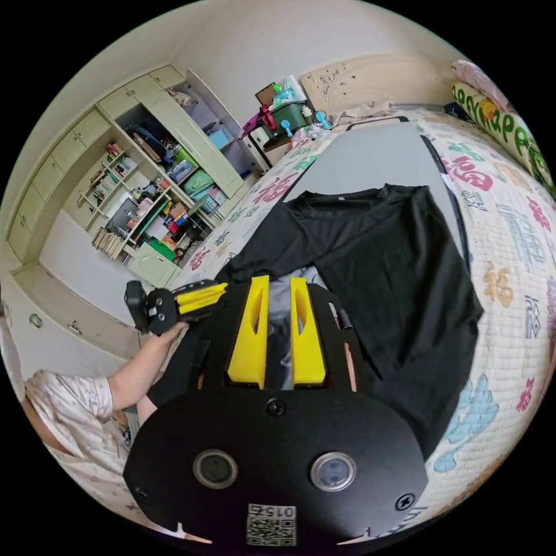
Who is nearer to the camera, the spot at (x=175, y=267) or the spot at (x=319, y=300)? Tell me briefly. The spot at (x=319, y=300) is the nearer one.
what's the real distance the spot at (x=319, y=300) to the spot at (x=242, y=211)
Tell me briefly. I'd say 88.3 centimetres.
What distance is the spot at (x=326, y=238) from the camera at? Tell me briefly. I'd estimate 35.8 centimetres.
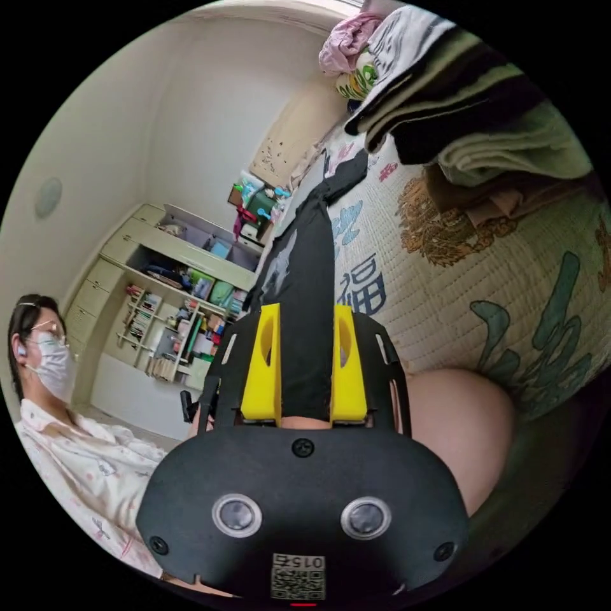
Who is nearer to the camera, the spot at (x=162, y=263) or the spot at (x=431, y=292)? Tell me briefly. The spot at (x=431, y=292) is the nearer one.
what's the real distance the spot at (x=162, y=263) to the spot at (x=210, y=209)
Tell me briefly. I'd say 143.9 centimetres.
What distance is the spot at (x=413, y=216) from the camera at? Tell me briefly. I'd estimate 21.8 centimetres.
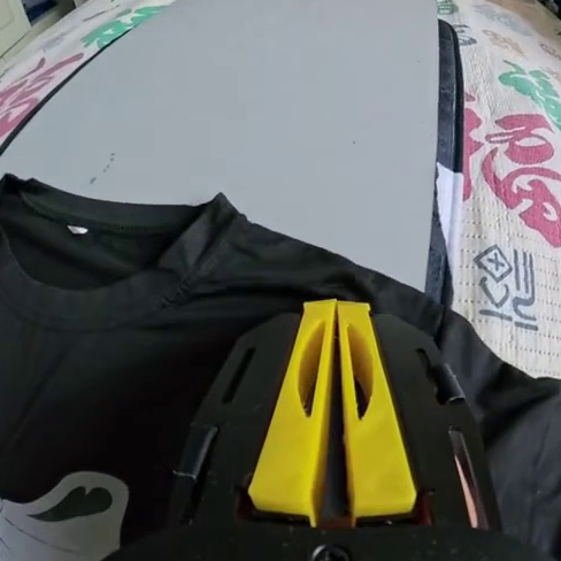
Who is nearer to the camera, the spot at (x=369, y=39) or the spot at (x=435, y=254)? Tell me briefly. The spot at (x=435, y=254) is the nearer one.
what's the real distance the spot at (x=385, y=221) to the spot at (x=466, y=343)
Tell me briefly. I'd say 11.7 centimetres.
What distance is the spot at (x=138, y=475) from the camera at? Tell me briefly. I'd estimate 17.7 centimetres.
